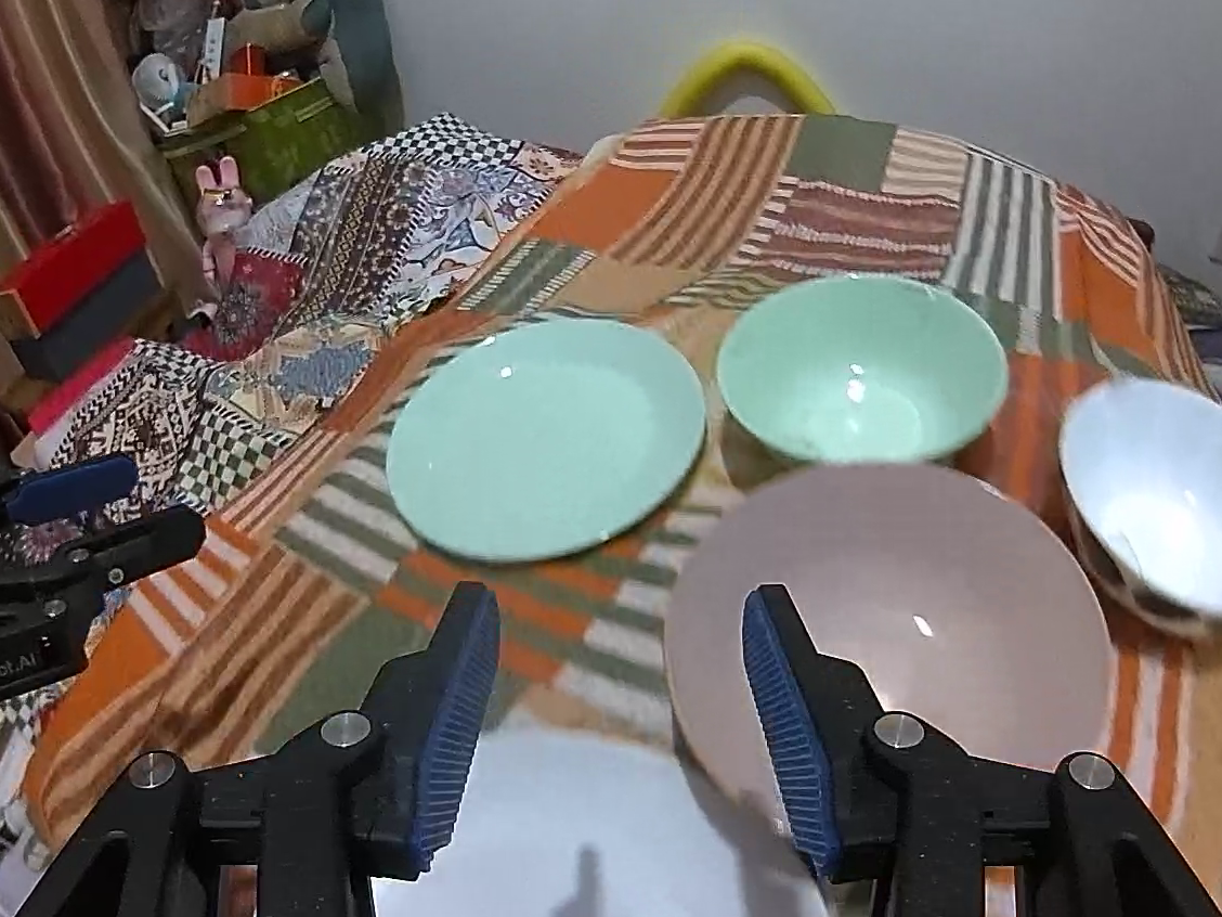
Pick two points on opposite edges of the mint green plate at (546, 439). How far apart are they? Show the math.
Physical size ≈ 18.5 cm
Edges: (399, 511), (694, 369)
Size in the image = √((694 - 399)² + (511 - 369)²) = 327 px
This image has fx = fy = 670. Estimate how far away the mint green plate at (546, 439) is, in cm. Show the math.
Distance = focal length · physical size / size in the image = 670 · 18.5 / 327 = 37.9 cm
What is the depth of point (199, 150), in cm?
127.9
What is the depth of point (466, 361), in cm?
43.0
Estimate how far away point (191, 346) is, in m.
0.836
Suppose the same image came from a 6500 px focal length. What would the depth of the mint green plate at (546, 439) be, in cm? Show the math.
Distance = focal length · physical size / size in the image = 6500 · 18.5 / 327 = 367.7 cm
